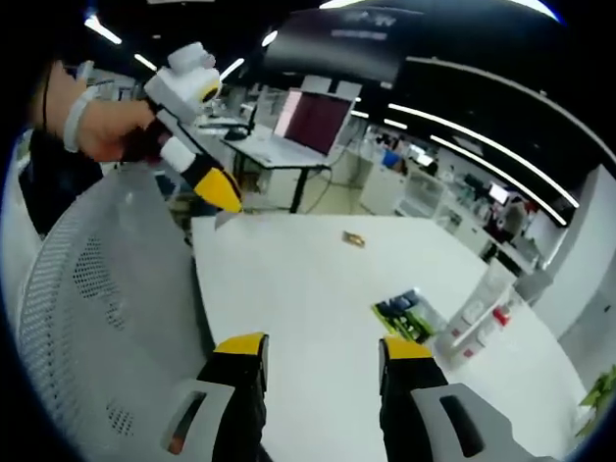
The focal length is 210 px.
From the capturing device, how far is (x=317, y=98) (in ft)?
2.11

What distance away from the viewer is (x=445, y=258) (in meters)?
0.64

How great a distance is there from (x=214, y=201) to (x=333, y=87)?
733mm

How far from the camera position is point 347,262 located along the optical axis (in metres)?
0.45

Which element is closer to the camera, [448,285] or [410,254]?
[448,285]

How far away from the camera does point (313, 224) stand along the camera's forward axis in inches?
22.07

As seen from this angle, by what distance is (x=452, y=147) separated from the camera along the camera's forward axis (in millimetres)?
3921

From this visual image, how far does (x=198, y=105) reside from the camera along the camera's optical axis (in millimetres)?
172

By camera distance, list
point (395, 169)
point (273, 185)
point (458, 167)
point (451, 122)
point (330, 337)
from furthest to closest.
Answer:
point (458, 167), point (451, 122), point (395, 169), point (273, 185), point (330, 337)

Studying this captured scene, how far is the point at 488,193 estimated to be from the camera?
137.97 inches

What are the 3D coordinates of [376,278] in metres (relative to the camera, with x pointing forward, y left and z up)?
(0.424, -0.147, -0.101)

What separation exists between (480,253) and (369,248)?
2.16 metres

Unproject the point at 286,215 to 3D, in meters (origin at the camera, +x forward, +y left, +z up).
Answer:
(0.558, 0.057, 0.042)

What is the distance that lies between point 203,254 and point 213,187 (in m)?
0.21

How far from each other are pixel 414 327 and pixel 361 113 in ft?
18.34

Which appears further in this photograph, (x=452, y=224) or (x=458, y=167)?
(x=458, y=167)

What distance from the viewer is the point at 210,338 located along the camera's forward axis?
0.22 metres

